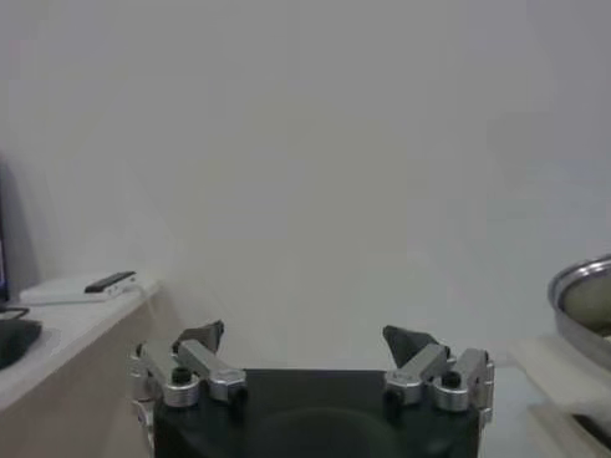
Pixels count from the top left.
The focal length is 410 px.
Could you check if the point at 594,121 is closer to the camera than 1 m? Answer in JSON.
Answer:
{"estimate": true}
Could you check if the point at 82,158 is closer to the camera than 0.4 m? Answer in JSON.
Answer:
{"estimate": false}
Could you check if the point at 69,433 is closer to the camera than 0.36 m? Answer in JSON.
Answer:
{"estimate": false}
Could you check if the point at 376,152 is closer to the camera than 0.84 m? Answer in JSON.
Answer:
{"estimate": true}
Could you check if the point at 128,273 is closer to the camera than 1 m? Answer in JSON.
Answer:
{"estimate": true}
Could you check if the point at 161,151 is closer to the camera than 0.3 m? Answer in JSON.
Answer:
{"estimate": false}
